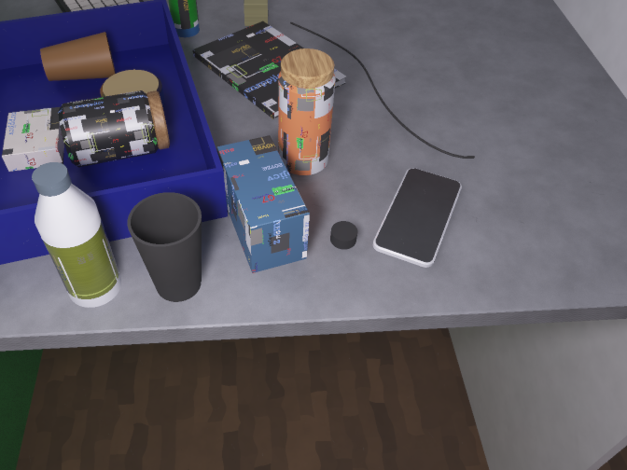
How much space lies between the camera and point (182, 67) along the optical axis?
2.545 feet

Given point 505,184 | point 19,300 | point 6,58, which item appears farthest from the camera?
point 6,58

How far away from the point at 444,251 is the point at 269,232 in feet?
0.690

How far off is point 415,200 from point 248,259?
21.9cm

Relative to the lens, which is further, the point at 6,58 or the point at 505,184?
the point at 6,58

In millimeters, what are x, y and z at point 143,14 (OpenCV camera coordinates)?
(-261, -339, 877)

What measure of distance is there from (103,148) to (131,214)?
7.41 inches

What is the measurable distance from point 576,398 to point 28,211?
943mm

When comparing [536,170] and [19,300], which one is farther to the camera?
[536,170]

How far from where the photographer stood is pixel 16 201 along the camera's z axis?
2.257ft

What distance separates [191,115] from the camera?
794mm

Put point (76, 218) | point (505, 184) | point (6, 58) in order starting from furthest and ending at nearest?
point (6, 58), point (505, 184), point (76, 218)

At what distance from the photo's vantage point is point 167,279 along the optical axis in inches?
22.48

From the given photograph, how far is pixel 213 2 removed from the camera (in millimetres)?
1024

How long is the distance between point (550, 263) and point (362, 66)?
42.1 centimetres

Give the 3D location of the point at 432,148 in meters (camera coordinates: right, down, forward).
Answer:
(0.159, -0.116, 0.790)

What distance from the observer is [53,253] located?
0.534 m

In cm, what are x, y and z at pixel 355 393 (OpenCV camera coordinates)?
(11.1, 42.6, 157.5)

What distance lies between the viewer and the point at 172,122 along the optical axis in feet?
2.619

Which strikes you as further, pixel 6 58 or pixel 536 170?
pixel 6 58

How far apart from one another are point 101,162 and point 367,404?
3.535 feet

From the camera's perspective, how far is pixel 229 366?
1605mm

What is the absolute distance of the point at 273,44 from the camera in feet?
3.025
